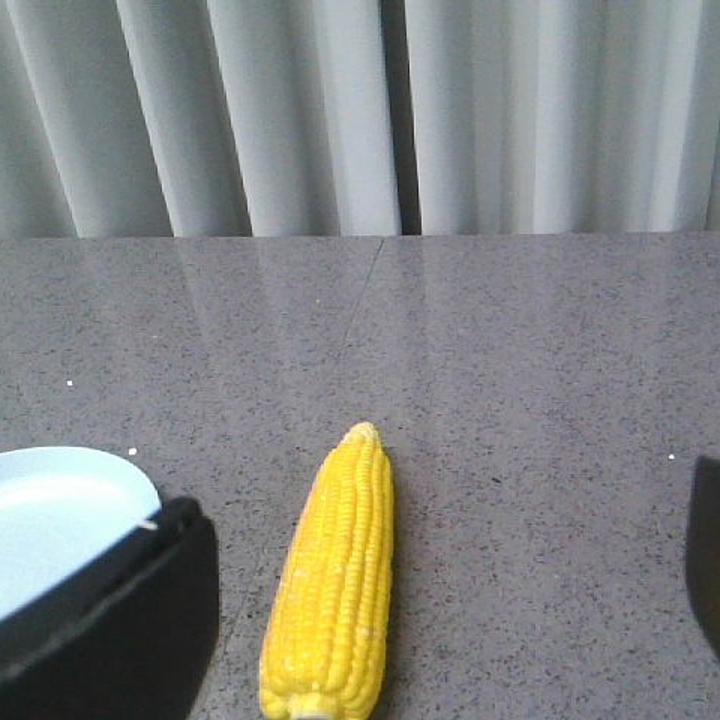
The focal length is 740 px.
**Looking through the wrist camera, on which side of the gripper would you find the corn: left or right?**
Left.

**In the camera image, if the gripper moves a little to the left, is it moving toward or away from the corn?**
Toward.

